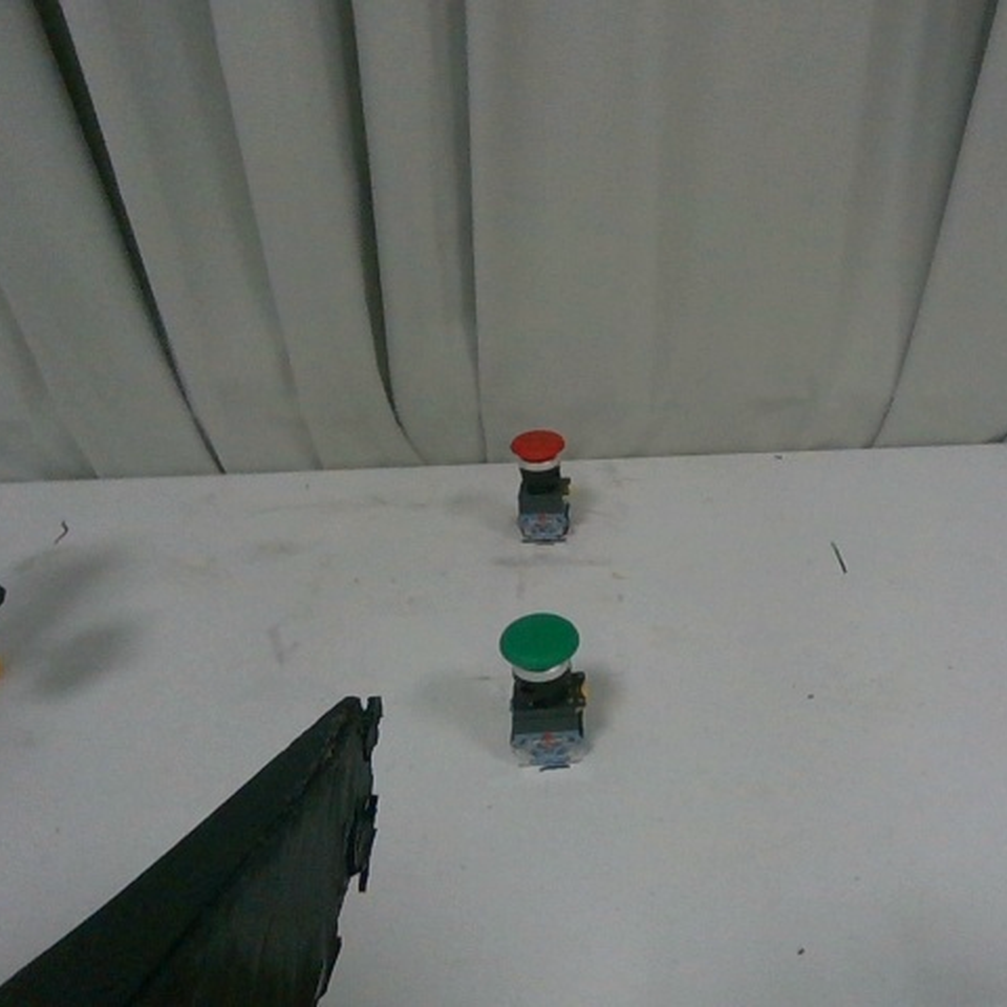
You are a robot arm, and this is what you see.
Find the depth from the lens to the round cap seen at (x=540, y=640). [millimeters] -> 401 millimeters
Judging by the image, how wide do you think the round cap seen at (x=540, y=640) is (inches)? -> 1.5 inches
